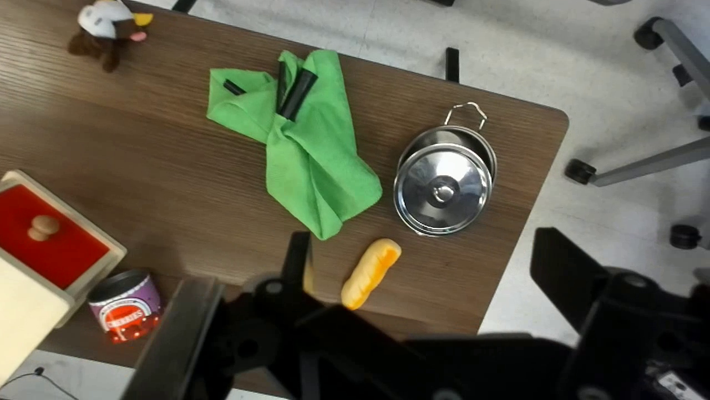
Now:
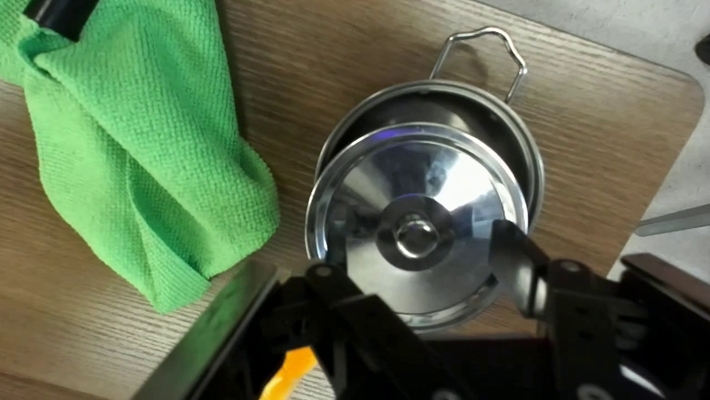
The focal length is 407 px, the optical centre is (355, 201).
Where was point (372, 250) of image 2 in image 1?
[424, 200]
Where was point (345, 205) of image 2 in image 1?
[410, 182]
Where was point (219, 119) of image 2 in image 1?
[350, 147]
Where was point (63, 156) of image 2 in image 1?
[279, 170]
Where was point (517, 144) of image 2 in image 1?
[485, 149]
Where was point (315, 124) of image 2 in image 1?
[389, 144]
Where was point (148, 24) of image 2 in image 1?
[322, 110]
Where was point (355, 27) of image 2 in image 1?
[408, 100]
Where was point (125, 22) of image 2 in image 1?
[311, 110]
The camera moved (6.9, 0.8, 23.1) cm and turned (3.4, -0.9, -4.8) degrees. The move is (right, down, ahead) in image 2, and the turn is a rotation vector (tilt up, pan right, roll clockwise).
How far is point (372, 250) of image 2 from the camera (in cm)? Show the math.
In image 1: (424, 200)
Lens distortion: small
With the camera's turn undone = (424, 200) rotated by (-3.4, 0.9, 4.8) degrees = (430, 230)
Parallax in x = 430 - 372 = 58 px
Pixels from centre = 430 - 355 = 75 px
Depth = (focal length · move right - pixels from centre · move ahead) / parallax = (407 · 6.9 - 75 · 23.1) / 58 = (2808.3 - 1732.5) / 58 = 1075.8 / 58 = 18.5 cm
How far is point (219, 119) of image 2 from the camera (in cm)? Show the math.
In image 1: (350, 147)
Lens distortion: small
With the camera's turn undone = (350, 147) rotated by (-3.4, 0.9, 4.8) degrees = (360, 171)
Parallax in x = 360 - 219 = 141 px
Pixels from centre = 360 - 355 = 5 px
Depth = (focal length · move right - pixels from centre · move ahead) / parallax = (407 · 6.9 - 5 · 23.1) / 141 = (2808.3 - 115.5) / 141 = 2692.8 / 141 = 19.1 cm
